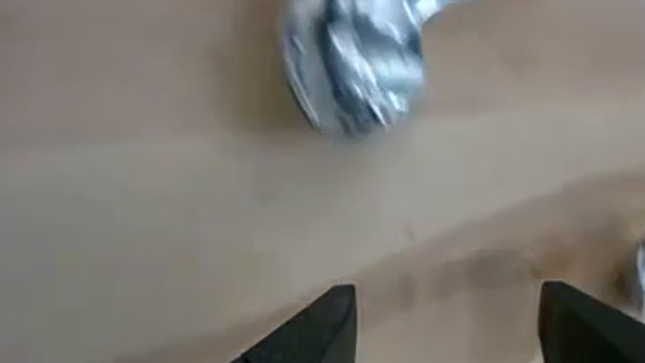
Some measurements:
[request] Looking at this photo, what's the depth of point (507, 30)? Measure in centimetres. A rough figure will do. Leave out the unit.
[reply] 18
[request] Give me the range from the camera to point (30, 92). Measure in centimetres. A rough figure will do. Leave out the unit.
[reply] 11
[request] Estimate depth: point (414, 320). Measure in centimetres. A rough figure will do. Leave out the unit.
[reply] 16
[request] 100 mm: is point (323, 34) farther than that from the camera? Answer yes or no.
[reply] yes
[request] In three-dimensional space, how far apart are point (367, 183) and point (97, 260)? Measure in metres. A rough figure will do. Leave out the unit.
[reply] 0.07
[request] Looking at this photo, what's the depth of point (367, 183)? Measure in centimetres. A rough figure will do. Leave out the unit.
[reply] 15
